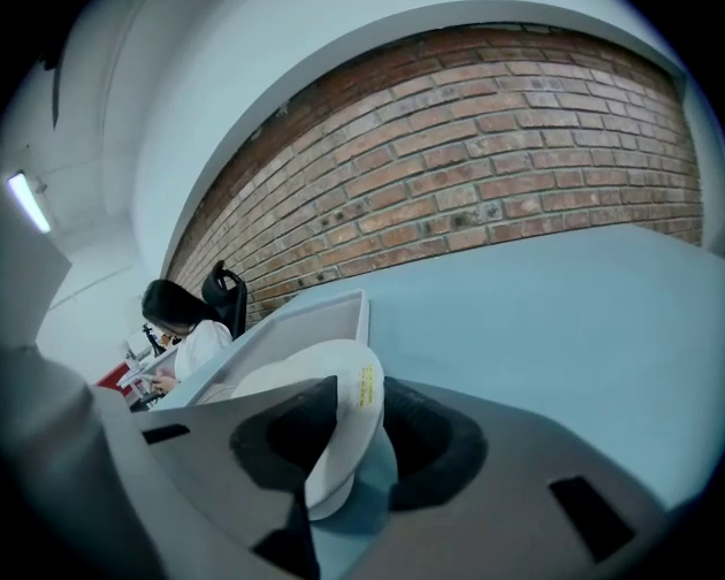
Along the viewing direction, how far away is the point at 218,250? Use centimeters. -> approx. 86.6 centimeters
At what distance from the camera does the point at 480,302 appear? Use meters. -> approx. 0.217 meters
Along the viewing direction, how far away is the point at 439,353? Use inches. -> approx. 6.5 inches
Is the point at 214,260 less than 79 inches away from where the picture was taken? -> yep
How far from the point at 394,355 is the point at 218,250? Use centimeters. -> approx. 118.1 centimeters
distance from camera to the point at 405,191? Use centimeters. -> approx. 45.2 centimeters
